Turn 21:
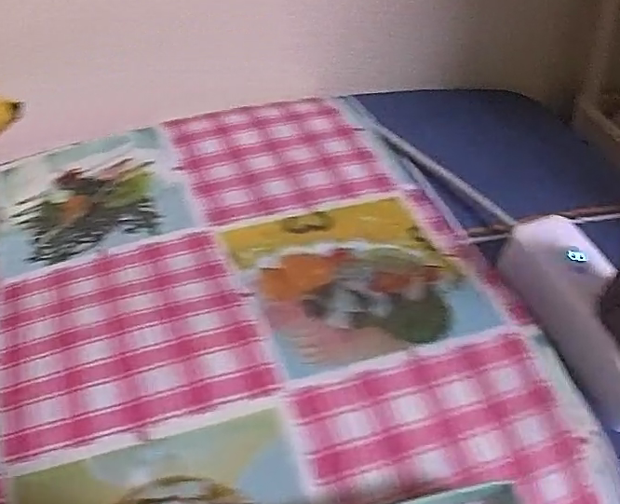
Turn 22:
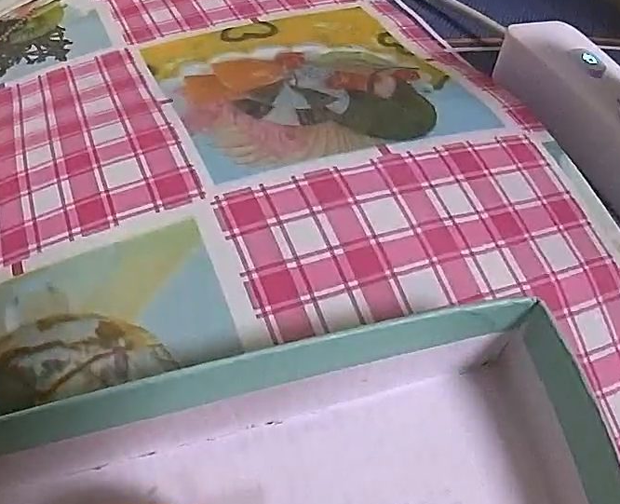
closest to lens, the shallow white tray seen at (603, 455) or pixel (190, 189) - The shallow white tray seen at (603, 455)
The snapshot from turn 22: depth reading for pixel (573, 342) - 161 mm
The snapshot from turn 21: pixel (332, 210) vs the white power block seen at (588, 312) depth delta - 76 mm
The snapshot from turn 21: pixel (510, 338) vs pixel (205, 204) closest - Pixel (510, 338)
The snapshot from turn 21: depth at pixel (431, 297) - 280 mm
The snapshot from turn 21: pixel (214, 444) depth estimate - 213 mm
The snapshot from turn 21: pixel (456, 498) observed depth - 186 mm
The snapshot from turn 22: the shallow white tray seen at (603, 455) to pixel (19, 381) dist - 150 mm
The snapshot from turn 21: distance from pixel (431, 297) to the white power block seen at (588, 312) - 82 mm
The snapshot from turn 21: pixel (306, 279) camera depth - 288 mm
